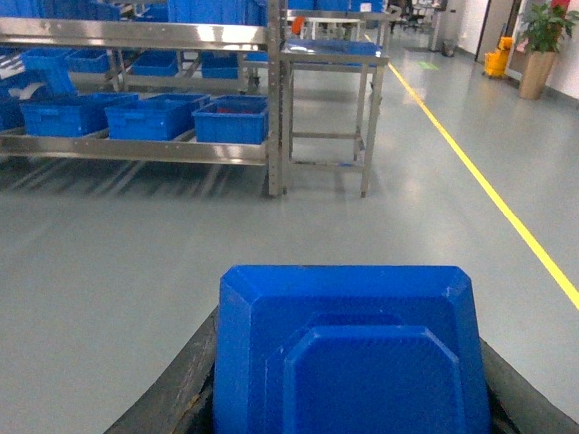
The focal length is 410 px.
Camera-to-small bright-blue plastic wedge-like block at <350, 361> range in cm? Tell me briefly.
It's roughly 6.1 cm from the lens.

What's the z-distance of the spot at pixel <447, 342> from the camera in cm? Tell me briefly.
6.5 cm, roughly.

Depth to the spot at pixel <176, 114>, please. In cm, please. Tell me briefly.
The spot at pixel <176, 114> sits about 219.8 cm away.

